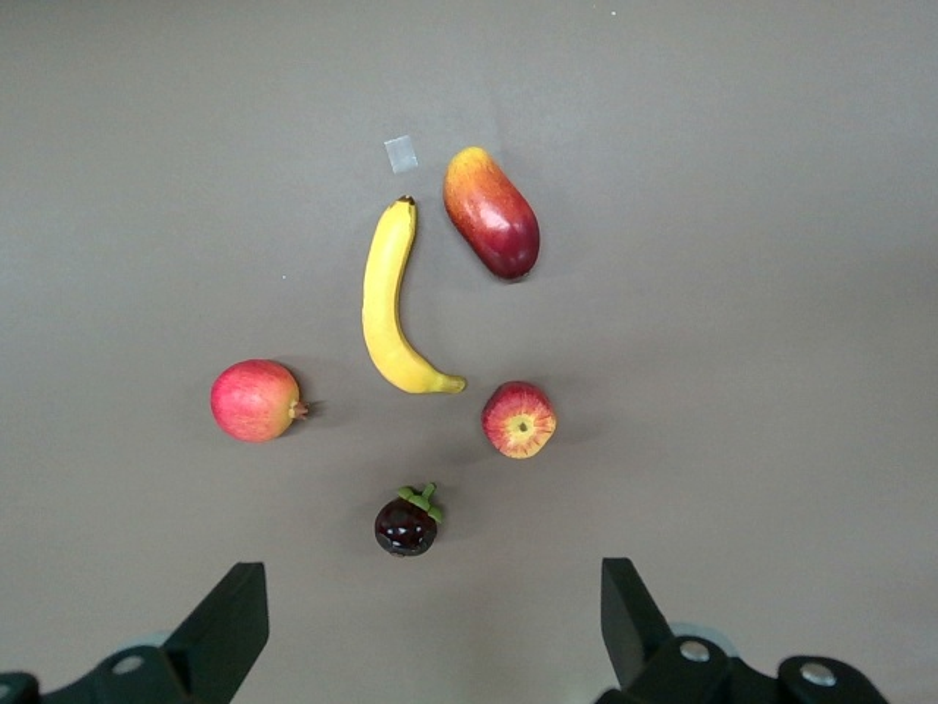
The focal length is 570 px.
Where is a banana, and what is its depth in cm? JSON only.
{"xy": [399, 363], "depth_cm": 53.6}
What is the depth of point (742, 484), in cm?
58.6
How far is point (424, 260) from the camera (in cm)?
54.9
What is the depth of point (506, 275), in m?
0.517
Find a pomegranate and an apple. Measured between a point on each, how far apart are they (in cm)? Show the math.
Pomegranate: at (255, 395), depth ~ 50.6 cm
Apple: at (519, 418), depth ~ 51.5 cm
Offset across the image ~ 23.7 cm
Depth offset = 51.5 - 50.6 = 0.9 cm
Total distance = sqrt(offset across the image**2 + depth offset**2) = sqrt(23.7**2 + 0.9**2) = 23.7 cm
